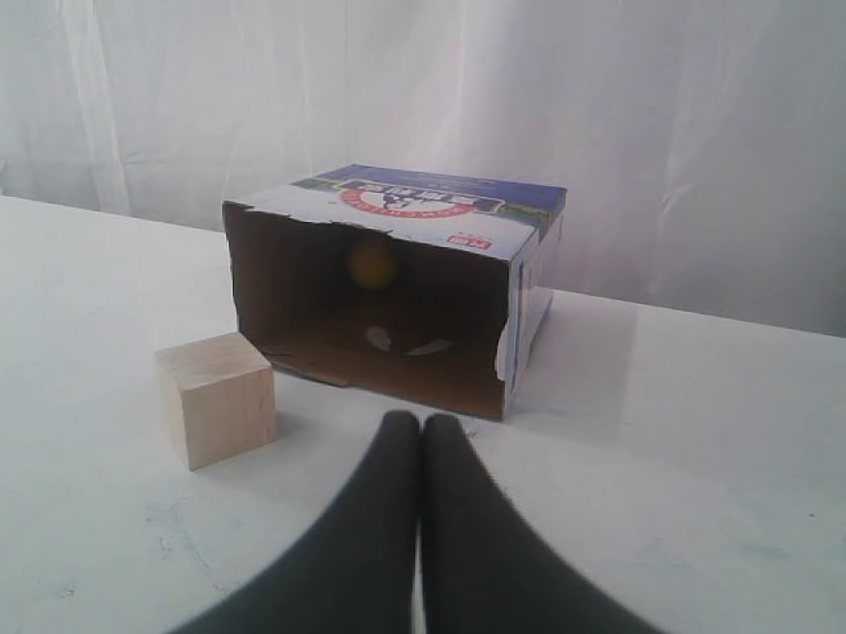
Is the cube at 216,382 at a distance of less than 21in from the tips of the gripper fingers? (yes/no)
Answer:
Yes
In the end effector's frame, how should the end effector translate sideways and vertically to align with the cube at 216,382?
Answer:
5.0in left and 5.0in down
